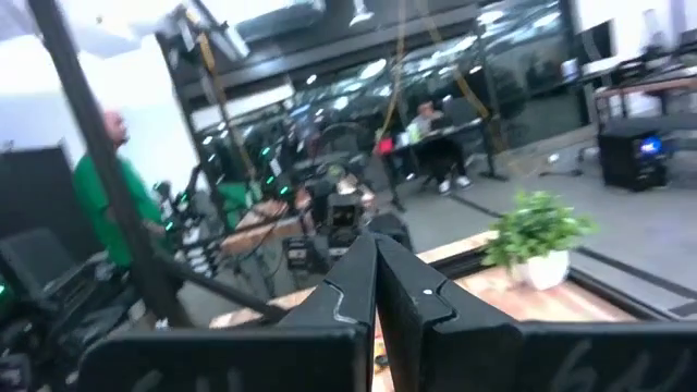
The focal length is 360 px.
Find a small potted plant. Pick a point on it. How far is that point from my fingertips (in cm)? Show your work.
Where the fingertips would meet: at (382, 256), depth ≈ 10.9 cm
Small potted plant: at (540, 229), depth ≈ 57.2 cm
Forward = object depth - fingertip depth = 57.2 - 10.9 = 46.3 cm
Right of the fingertips ≈ 30.1 cm
Down from the fingertips ≈ 3.5 cm
Total distance = sqrt(forward^2 + right^2 + down^2) = sqrt(46.3^2 + 30.1^2 + 3.5^2) = 55.3 cm
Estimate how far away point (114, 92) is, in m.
3.656
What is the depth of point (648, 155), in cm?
292.2
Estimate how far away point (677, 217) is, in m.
2.405
